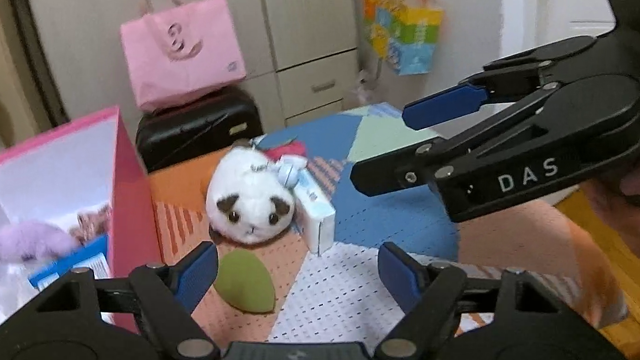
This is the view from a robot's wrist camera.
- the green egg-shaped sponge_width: 5.2 cm
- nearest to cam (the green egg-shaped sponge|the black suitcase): the green egg-shaped sponge
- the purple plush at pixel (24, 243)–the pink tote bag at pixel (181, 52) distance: 75.0 cm
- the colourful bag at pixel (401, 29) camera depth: 81.5 cm
